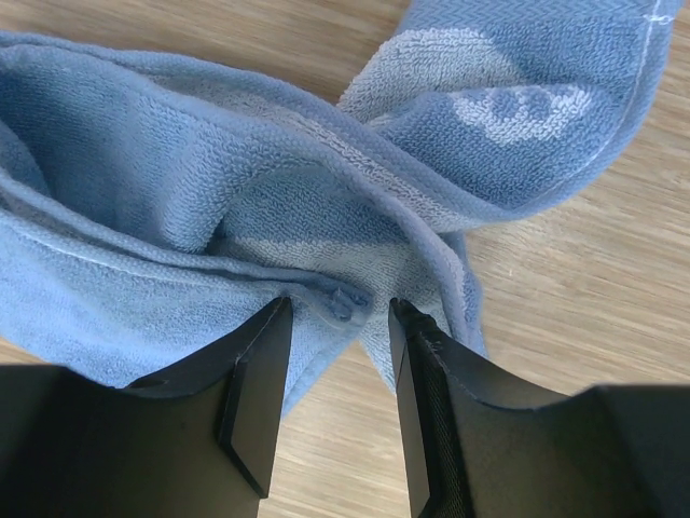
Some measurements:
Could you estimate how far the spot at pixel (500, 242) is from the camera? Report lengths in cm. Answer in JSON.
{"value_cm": 16.1}
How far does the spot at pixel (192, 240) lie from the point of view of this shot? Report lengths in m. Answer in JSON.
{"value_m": 0.124}
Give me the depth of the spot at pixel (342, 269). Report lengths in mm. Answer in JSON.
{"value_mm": 141}
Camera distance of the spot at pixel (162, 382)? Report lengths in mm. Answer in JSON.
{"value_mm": 74}
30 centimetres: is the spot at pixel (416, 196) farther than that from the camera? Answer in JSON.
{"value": false}
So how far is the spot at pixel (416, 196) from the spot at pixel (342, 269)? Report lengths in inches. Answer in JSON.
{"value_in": 1.4}
